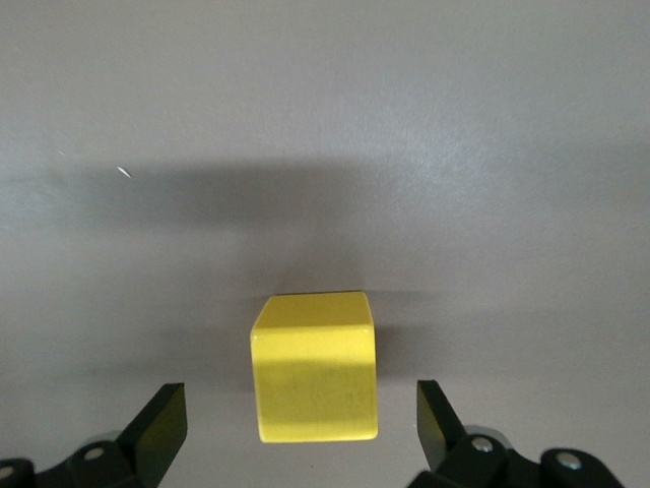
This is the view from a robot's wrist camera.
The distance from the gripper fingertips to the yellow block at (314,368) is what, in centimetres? Roughly 1.4 centimetres
